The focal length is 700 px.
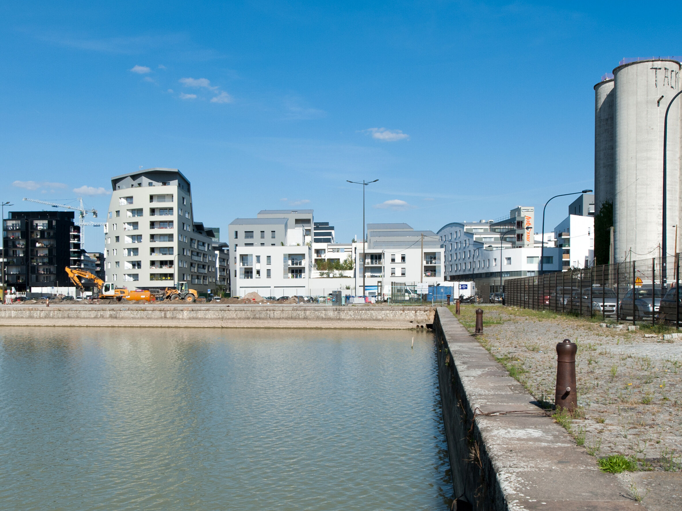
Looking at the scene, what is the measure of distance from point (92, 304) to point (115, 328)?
39.6ft

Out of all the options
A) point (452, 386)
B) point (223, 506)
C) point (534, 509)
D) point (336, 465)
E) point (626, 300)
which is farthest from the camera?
point (626, 300)

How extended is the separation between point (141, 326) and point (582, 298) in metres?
30.5

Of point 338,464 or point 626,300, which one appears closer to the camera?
point 338,464

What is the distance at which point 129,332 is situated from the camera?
147 feet

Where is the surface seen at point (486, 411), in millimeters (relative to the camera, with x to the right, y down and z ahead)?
(1578, 1694, 7459)

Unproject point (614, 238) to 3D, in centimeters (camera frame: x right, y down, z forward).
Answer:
(2257, -133, 5739)

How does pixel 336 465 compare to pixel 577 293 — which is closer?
pixel 336 465

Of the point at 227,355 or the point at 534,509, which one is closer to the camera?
the point at 534,509

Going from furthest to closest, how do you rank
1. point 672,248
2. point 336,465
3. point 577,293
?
point 672,248 > point 577,293 > point 336,465

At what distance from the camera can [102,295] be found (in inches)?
3105

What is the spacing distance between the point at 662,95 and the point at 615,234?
12468 mm

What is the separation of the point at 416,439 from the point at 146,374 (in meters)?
12.4

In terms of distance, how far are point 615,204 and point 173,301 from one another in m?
45.1

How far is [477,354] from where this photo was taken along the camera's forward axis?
558 inches

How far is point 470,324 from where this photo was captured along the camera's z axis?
27224mm

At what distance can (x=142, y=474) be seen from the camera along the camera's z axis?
33.1ft

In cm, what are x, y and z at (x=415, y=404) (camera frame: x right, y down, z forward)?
(173, 348, 1602)

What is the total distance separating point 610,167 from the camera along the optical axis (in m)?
67.9

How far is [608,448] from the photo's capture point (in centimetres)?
593

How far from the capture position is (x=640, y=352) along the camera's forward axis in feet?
47.5

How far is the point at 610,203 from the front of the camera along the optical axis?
221 ft

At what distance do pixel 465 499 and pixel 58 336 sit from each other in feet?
129
